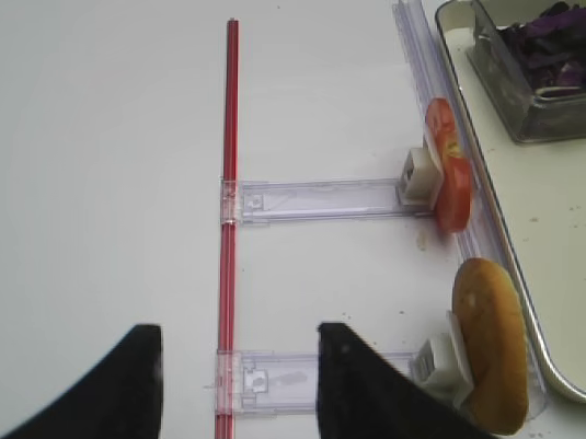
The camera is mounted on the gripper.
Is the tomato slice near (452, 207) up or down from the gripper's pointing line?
down
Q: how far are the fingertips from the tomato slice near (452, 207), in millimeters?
260
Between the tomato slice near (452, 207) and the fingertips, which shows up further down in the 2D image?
the fingertips
